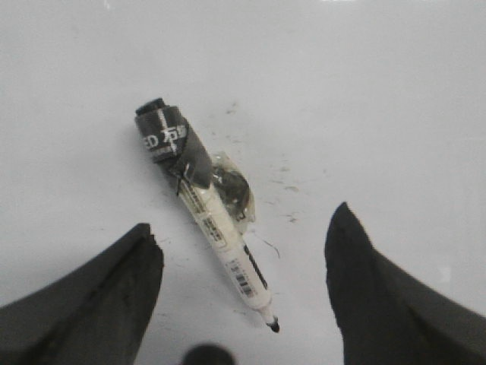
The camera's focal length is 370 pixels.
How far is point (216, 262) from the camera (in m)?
0.211
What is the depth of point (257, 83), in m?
0.170
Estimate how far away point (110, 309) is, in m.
0.084
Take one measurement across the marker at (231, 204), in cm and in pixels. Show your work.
True size: about 3.2 cm
Endpoints: (198, 226), (250, 192)
Apparent size = sqrt((250 - 198)^2 + (226 - 192)^2) = 62 px
